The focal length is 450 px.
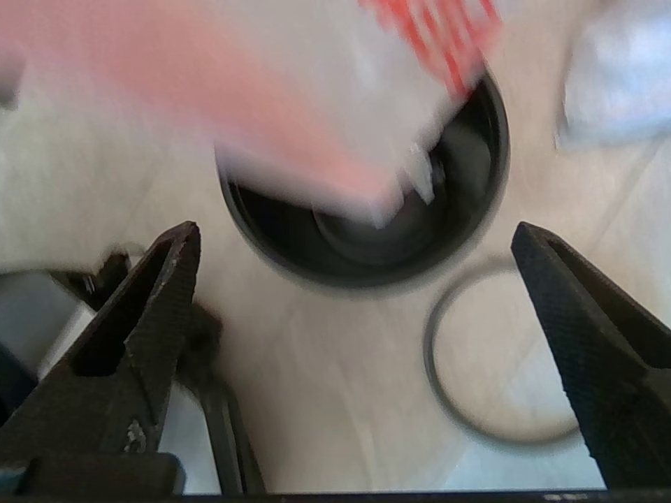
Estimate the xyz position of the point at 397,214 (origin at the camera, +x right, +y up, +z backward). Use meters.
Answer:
(0.084, 0.051, -0.626)

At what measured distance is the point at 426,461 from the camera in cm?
63.8

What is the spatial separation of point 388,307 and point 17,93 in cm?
71.0

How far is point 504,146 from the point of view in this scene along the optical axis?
1.252 ft

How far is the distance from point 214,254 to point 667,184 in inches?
24.57

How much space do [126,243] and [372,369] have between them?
429mm

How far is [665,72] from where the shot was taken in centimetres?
52.8

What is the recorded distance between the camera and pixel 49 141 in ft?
2.429

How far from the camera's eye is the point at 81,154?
728mm

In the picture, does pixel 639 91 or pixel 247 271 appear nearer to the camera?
pixel 639 91

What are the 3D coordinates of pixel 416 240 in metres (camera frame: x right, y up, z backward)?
(0.109, 0.014, -0.623)

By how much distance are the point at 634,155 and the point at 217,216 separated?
1.900 feet

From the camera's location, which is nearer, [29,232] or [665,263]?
[665,263]

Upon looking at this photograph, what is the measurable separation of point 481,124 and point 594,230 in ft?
0.971

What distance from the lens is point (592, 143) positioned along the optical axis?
1.996ft

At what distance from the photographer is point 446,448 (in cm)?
63.3

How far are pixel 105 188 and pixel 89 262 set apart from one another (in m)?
0.123

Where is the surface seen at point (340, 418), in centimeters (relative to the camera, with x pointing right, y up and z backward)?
(0.5, -24.3, -65.4)

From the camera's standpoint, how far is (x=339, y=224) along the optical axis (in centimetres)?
63.6

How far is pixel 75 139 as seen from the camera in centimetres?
72.8
